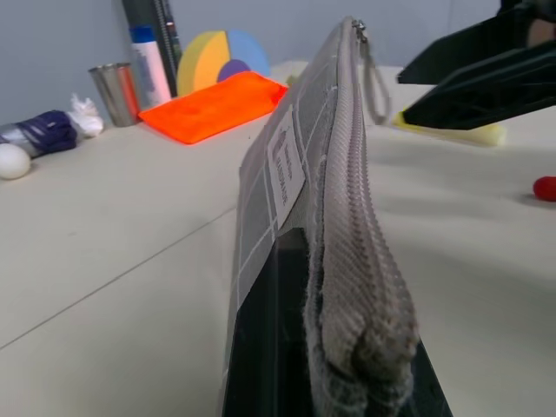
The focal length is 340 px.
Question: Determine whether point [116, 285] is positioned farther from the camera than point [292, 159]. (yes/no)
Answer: Yes.

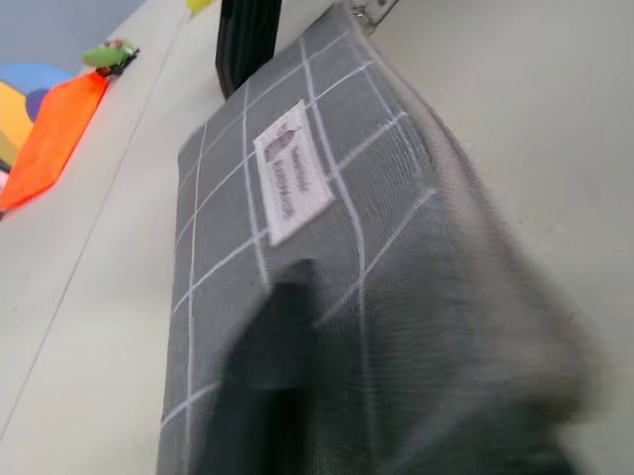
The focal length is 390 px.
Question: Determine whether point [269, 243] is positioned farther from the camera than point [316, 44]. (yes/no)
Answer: No.

